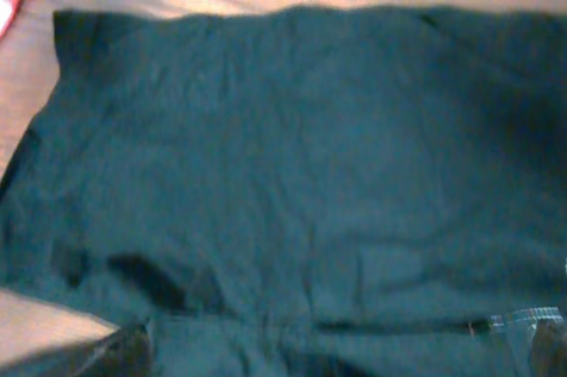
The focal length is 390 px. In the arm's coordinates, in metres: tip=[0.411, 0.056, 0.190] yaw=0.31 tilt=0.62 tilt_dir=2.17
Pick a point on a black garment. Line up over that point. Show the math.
Black garment: at (294, 186)
Where the gripper would land: (390, 303)
Offset right in the picture ~ -0.076 m
Offset up in the picture ~ 0.093 m
Picture right, in the arm's axes = (cos(yaw), sin(yaw)) = (cos(0.31), sin(0.31)) = (0.952, 0.305)
Picture up, in the arm's axes = (-sin(yaw), cos(yaw)) = (-0.305, 0.952)
Move = offset right * picture right + offset up * picture up = -0.076 * (0.952, 0.305) + 0.093 * (-0.305, 0.952) = (-0.101, 0.065) m
New position = tip + move = (0.411, 0.056) + (-0.101, 0.065) = (0.310, 0.121) m
Length of the move = sqrt((-0.101)**2 + 0.065**2) = 0.120 m
Already lined up (within 0.02 m)? 0.120 >= 0.02, so no
